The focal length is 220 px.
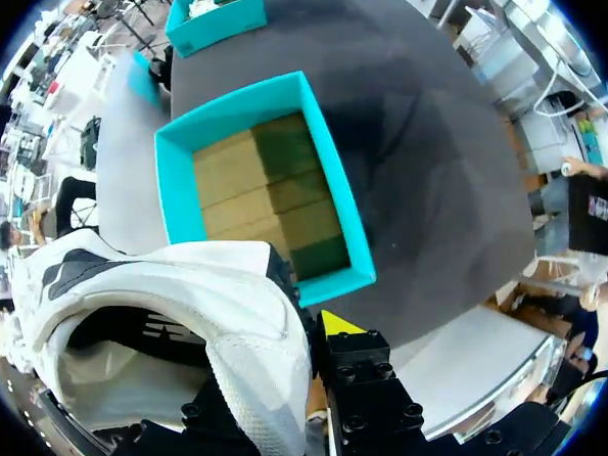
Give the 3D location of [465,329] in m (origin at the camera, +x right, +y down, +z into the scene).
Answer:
(0.897, 0.563, 0.851)

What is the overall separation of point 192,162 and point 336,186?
34.0cm

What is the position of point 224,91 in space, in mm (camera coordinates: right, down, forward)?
(-208, -358, 457)

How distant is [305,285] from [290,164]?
247 millimetres

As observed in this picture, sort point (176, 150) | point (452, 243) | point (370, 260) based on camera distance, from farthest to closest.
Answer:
point (452, 243)
point (176, 150)
point (370, 260)

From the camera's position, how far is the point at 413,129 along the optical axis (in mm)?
434

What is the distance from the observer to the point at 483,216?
0.421m

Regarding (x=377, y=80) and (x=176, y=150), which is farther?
(x=377, y=80)

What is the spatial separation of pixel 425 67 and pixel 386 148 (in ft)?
1.145

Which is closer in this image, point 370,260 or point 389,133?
point 370,260

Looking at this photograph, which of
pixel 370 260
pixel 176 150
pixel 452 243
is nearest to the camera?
pixel 370 260

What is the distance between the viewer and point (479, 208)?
422 millimetres

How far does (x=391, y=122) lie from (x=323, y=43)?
0.316 meters

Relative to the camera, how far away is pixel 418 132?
0.433m

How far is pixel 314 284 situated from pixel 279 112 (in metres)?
0.361

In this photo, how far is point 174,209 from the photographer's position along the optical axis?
34.6 cm

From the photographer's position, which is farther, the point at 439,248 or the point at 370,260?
the point at 439,248

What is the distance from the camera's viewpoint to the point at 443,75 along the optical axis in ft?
1.415

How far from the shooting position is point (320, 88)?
0.446m

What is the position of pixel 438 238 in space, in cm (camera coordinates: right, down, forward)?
(30.9, 2.4, 42.7)

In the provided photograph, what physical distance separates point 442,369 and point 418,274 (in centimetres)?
71.7

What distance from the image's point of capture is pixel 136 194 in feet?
2.114

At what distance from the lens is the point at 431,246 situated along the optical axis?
1.403ft
